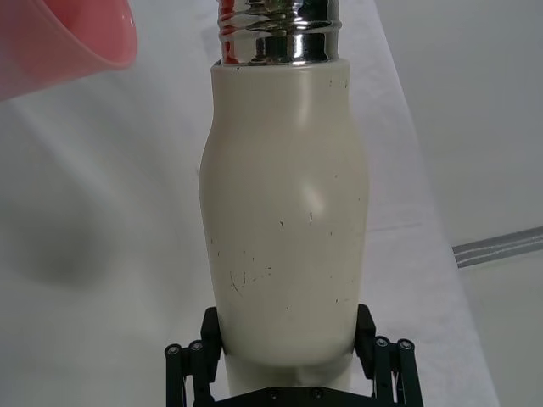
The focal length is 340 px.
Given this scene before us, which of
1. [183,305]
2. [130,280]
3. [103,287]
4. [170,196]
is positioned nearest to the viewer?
[103,287]

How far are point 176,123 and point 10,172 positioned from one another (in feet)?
0.747

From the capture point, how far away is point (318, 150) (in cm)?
10.5

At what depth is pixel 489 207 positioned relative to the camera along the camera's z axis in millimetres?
641

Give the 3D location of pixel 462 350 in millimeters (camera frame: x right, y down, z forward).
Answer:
(300, 226, 527)

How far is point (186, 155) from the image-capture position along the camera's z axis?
38.0cm

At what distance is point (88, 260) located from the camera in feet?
0.656

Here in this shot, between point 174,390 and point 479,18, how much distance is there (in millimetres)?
793

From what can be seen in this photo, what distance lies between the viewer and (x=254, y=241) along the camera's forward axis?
115 millimetres

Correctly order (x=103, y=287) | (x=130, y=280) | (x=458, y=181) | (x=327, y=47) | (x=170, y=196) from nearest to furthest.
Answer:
(x=327, y=47), (x=103, y=287), (x=130, y=280), (x=170, y=196), (x=458, y=181)

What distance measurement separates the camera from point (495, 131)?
2.075 feet

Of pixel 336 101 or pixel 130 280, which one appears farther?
pixel 130 280

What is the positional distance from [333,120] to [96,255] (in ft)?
0.571

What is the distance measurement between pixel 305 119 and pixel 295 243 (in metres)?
0.041

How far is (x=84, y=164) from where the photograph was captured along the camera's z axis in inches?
8.65

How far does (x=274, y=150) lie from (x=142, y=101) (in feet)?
0.872

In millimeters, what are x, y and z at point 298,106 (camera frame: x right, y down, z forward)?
(7, -31, 101)

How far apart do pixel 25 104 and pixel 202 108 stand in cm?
30.7

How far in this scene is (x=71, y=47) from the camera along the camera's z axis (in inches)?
4.19

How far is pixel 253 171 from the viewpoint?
0.106 metres

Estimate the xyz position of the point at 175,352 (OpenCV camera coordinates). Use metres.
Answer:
(-0.043, 0.062, 0.144)

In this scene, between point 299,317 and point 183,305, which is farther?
point 183,305
